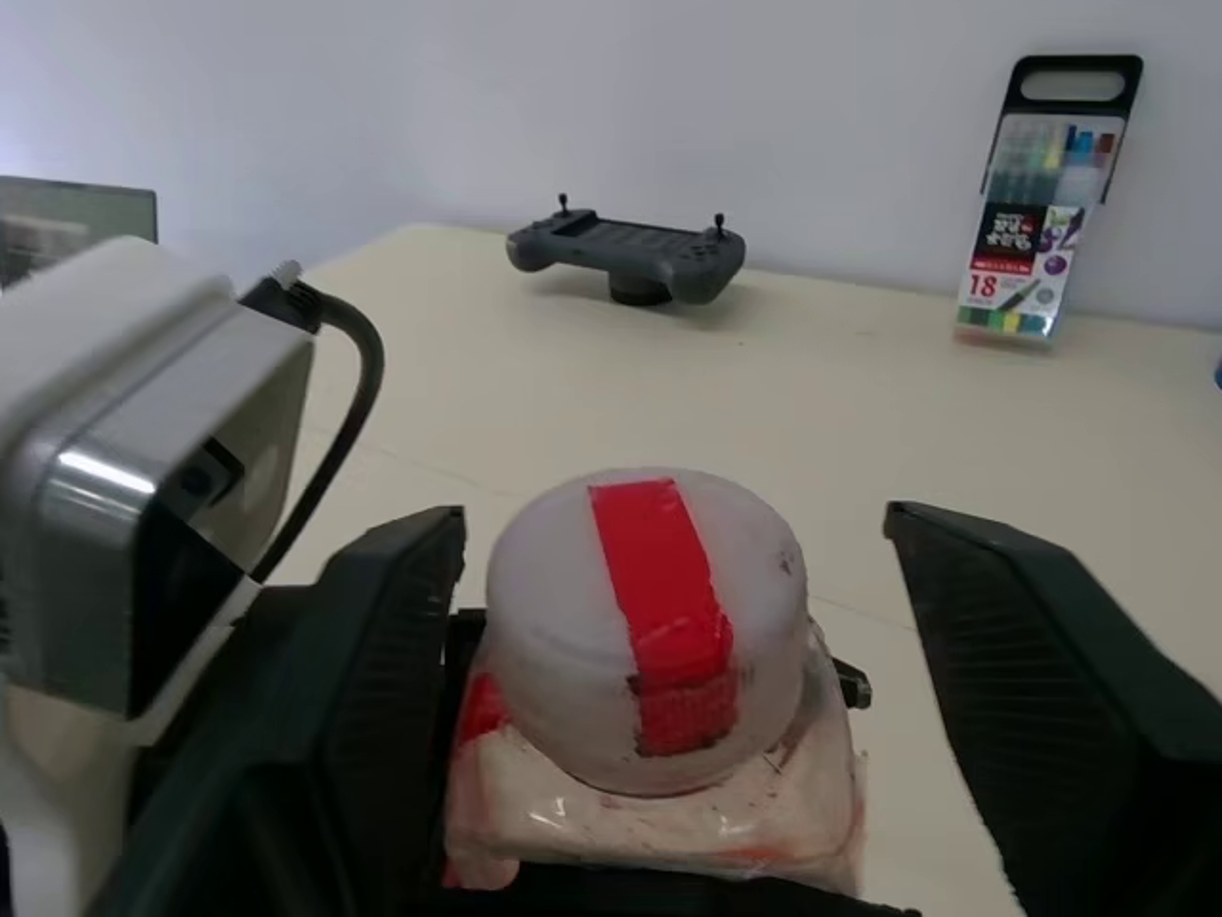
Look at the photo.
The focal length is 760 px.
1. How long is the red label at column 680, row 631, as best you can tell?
3.3 centimetres
